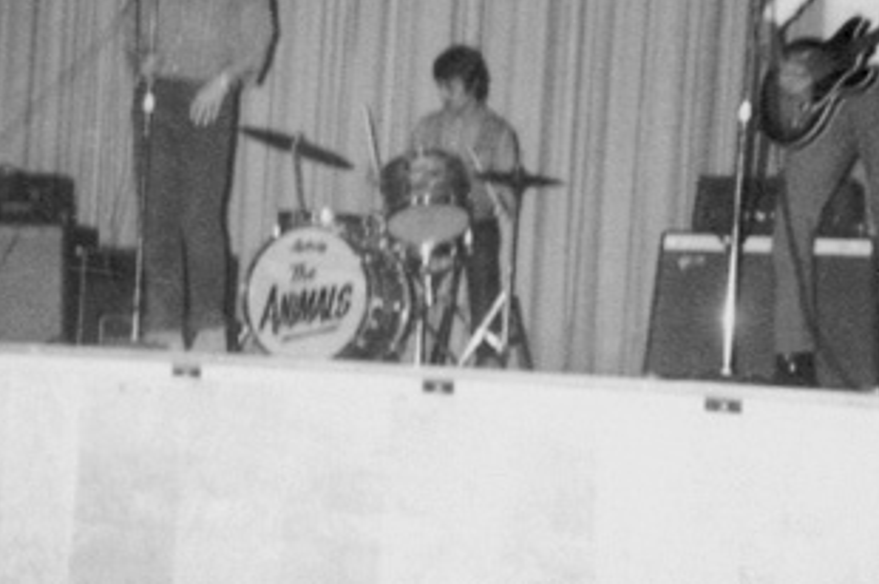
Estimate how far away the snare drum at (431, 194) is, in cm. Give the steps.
Edge pixels: (425, 150), (425, 247)
True span ≈ 32.5 cm
Apparent span = 247 − 150 = 97 px
Focal length ≈ 1590 px
Distance = focal length × true span ÷ apparent span = 1590 × 32.5 ÷ 97 = 532.7 cm
